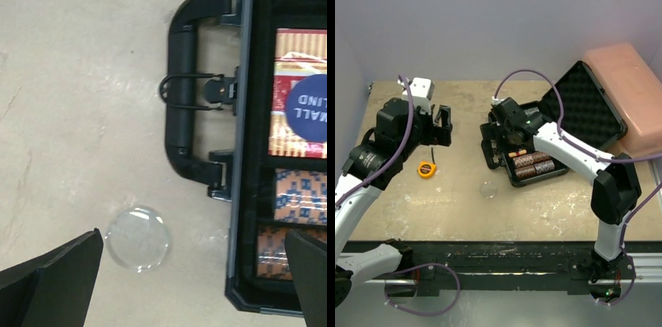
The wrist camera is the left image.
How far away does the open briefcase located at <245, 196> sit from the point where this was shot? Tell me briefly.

It's about 23.2 centimeters away.

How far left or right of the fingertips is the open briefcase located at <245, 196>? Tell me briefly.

Around 3.8 centimeters to the right.

